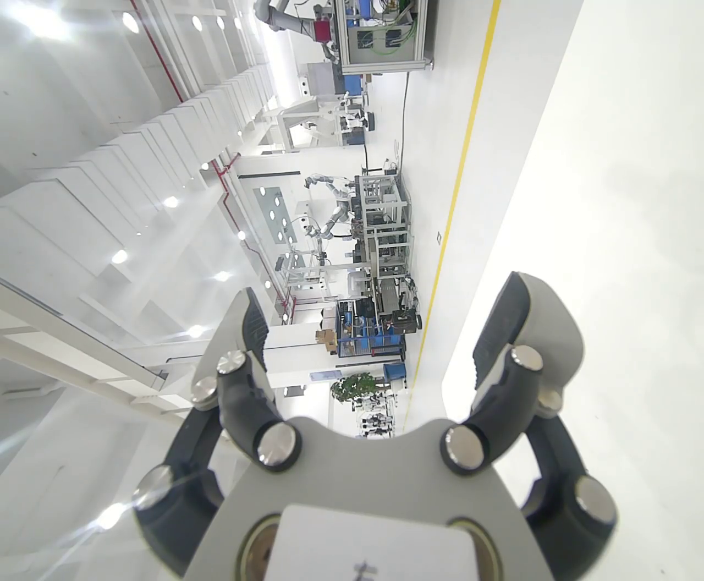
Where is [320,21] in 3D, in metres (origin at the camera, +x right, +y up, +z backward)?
(-0.516, 2.433, -2.381)

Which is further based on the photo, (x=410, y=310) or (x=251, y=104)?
(x=251, y=104)

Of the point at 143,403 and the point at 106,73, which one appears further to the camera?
the point at 143,403

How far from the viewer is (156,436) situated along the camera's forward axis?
14.135ft

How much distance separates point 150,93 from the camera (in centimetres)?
384.7

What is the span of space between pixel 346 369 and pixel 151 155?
5.116m

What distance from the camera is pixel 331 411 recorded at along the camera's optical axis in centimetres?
652.1

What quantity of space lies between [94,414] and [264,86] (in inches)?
269.57

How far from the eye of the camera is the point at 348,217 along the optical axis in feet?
14.594

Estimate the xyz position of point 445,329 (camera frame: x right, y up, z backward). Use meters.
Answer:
(0.857, -0.682, -2.900)

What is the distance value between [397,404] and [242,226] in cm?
580.6

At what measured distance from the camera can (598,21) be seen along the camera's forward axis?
0.667 ft

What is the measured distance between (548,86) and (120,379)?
5.369m

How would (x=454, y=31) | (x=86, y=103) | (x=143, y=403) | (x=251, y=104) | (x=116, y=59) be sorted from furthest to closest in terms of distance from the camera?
(x=251, y=104) → (x=143, y=403) → (x=116, y=59) → (x=86, y=103) → (x=454, y=31)

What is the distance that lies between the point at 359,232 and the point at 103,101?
12.681 feet

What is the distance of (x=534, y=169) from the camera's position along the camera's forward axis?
0.294m

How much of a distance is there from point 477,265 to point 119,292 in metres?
4.437

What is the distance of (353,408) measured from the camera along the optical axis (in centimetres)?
629.9

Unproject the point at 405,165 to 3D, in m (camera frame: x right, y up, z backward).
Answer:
(0.534, 1.786, -4.122)

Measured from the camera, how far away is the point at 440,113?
96.42 inches

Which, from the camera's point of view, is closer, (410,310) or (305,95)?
(410,310)

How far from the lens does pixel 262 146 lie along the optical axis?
20.387 feet

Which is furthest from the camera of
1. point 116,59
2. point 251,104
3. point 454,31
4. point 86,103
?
point 251,104
